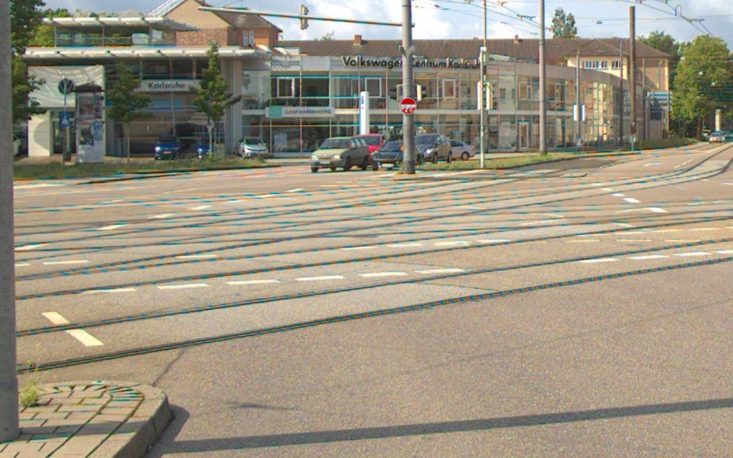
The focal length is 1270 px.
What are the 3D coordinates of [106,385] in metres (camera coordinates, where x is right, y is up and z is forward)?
(-1.46, -0.84, 7.58)

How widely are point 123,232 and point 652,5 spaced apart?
2423 centimetres

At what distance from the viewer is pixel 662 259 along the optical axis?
15.5 m

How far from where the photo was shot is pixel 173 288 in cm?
1341

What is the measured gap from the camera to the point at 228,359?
9131 millimetres

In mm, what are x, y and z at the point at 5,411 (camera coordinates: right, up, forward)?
(-1841, -883, 6917)

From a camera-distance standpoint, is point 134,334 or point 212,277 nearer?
point 134,334

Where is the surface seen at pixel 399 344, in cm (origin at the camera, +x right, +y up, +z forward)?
(26, -82, 965)

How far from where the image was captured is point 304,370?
8.66 meters

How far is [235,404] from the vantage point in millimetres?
7558

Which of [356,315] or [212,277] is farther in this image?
[212,277]

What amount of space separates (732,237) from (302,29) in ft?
106

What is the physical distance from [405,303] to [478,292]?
1061 mm

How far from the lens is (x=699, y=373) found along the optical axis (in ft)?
27.7

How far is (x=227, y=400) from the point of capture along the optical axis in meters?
7.73

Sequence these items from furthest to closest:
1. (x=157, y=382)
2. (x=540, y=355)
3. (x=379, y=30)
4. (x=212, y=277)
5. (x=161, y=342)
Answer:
(x=379, y=30), (x=212, y=277), (x=161, y=342), (x=540, y=355), (x=157, y=382)

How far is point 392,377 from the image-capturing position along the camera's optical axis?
8.36 meters

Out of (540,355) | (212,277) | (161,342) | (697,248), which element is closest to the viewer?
(540,355)

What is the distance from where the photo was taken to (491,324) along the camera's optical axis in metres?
10.6

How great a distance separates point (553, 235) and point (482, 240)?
1.32 m

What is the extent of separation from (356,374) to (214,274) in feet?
21.2

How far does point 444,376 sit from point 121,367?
2026mm

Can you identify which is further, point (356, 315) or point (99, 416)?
point (356, 315)
